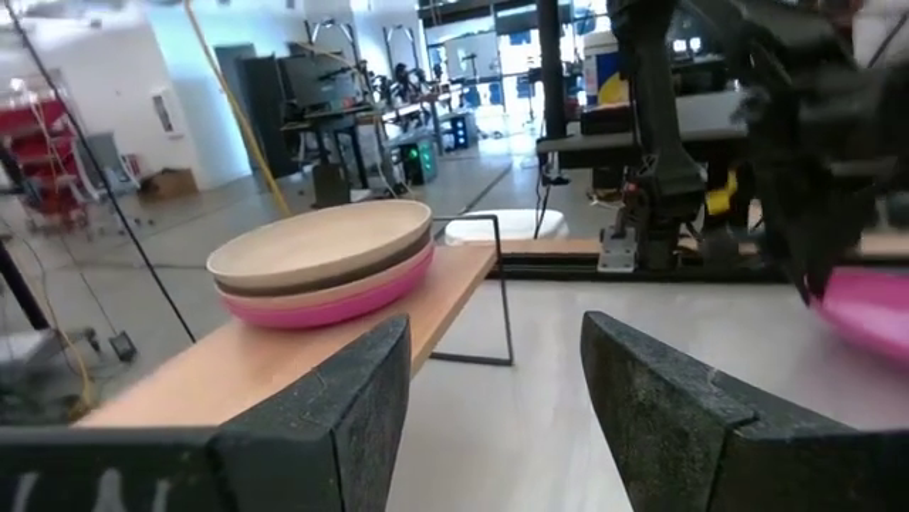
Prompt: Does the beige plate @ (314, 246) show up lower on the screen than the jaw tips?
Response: No.

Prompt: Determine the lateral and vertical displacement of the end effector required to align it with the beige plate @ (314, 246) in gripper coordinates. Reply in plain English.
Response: Move the gripper 15.1 cm to the left and 8.4 cm down.

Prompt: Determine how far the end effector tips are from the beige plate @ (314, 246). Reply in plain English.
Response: About 37.0 cm.

